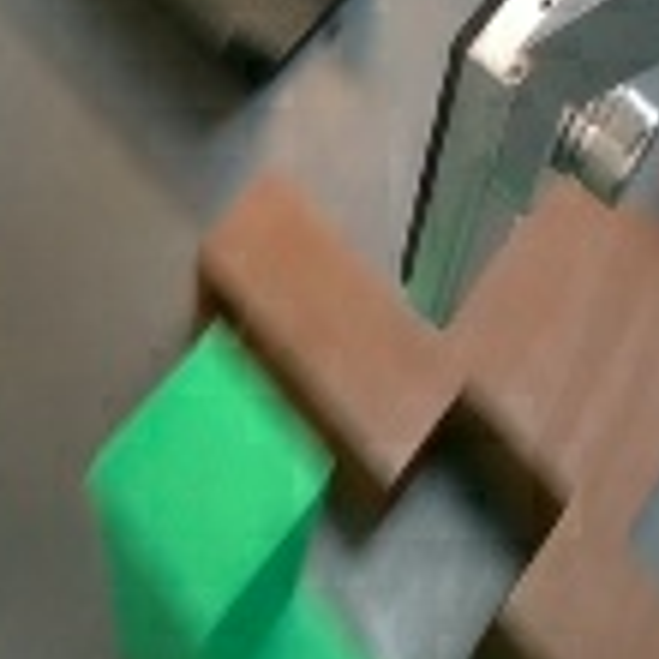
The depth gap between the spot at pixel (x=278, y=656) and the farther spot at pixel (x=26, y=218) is 0.093 metres.
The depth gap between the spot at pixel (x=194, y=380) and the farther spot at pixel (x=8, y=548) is 0.084 metres.
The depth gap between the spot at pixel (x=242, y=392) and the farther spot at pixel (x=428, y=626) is 0.093 metres.
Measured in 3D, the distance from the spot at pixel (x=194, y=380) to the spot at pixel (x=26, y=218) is 0.147 metres.
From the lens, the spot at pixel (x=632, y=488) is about 0.254 metres away.
